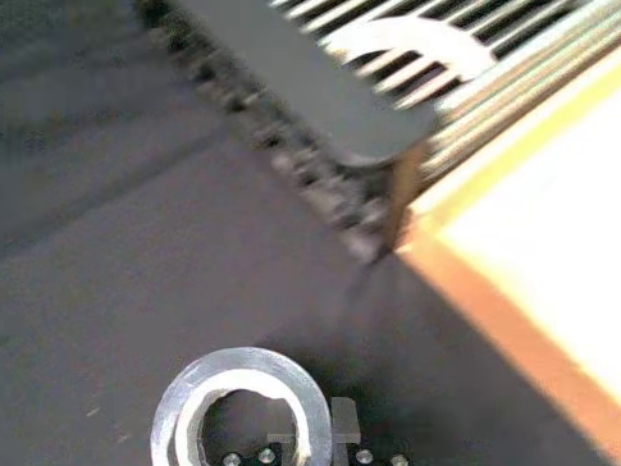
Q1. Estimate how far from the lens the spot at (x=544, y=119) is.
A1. About 24.0 cm.

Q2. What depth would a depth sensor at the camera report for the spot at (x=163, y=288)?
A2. About 23.6 cm.

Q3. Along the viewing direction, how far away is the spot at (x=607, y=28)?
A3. About 23.3 cm.

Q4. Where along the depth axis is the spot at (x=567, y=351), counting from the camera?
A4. About 18.3 cm.

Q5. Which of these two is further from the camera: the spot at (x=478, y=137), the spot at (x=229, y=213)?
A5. The spot at (x=229, y=213).

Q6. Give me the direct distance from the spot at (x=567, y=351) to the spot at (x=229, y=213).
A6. About 16.2 cm.

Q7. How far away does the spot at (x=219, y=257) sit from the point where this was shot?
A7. About 24.4 cm.

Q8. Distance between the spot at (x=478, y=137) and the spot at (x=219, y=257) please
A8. About 13.0 cm.

